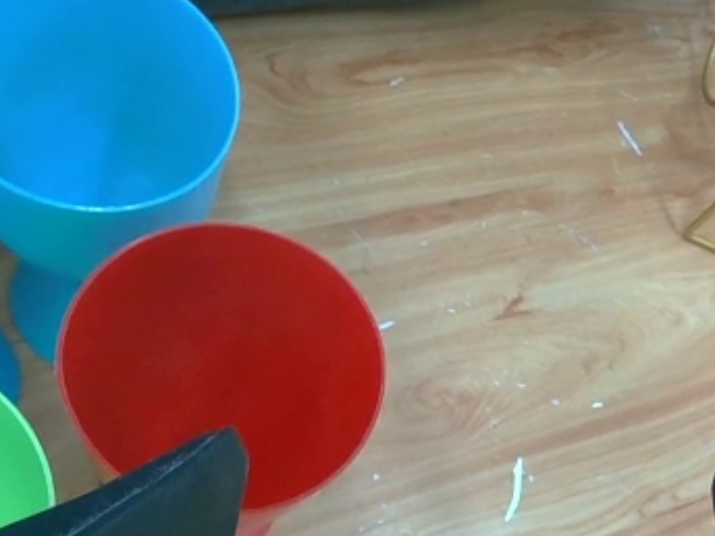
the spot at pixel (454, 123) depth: 48cm
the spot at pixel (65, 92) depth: 31cm
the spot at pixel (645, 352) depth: 45cm
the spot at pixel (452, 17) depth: 52cm
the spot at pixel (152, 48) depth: 28cm
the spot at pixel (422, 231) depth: 45cm
